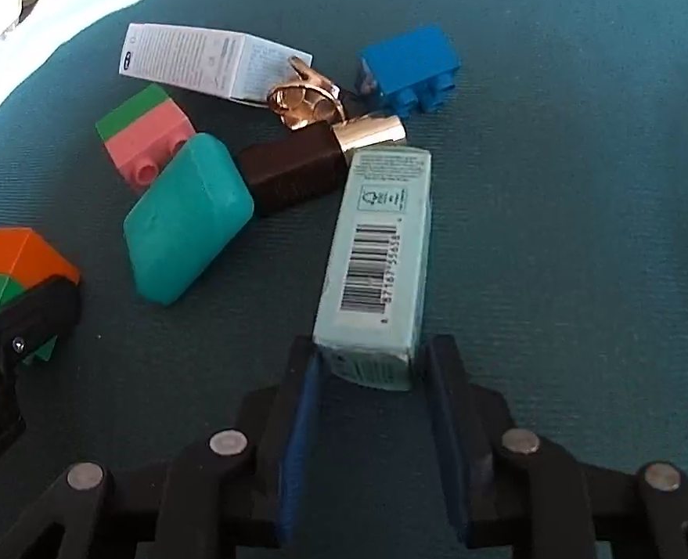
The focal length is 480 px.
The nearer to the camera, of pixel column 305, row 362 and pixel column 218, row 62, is pixel column 305, row 362.
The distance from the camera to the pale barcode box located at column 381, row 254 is 12 cm.
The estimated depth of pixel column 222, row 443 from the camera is 8 cm.
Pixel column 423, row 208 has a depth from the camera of 13 cm.
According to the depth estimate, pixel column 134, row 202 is 18 cm from the camera.
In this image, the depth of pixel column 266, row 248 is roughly 16 cm.
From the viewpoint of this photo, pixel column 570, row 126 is 15 cm away.
